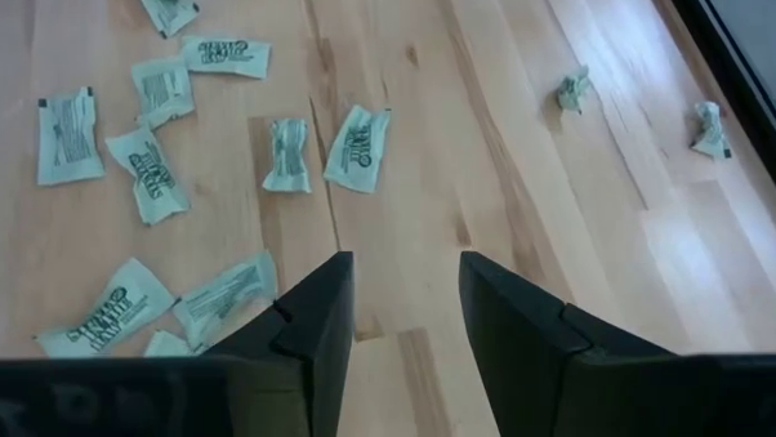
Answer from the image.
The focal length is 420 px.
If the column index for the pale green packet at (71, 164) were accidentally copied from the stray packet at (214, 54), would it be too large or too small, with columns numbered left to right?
Too large.

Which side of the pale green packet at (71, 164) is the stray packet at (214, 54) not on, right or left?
Left.

